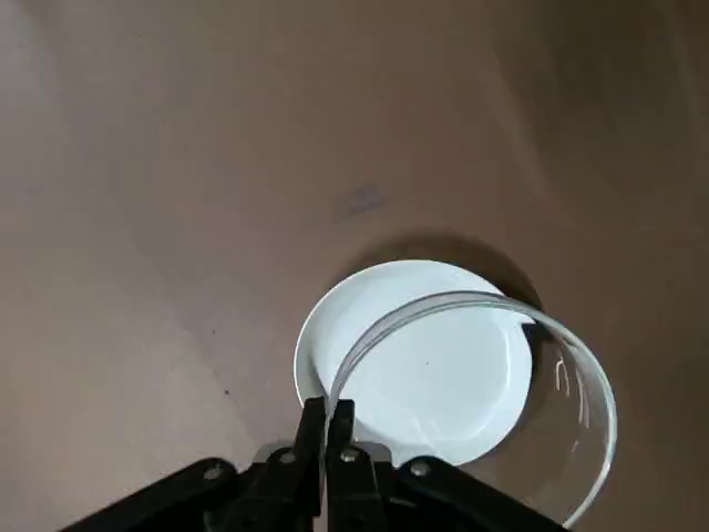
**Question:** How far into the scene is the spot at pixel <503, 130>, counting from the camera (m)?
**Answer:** 0.295 m.

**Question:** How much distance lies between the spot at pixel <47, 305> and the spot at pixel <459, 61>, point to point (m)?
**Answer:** 0.379 m.

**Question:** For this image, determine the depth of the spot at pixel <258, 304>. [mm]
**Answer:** 344 mm.

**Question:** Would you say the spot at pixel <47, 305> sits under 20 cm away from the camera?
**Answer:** No.

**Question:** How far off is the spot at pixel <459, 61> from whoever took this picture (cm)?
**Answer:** 28.6 cm.

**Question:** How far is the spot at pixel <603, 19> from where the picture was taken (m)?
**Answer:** 0.272 m.

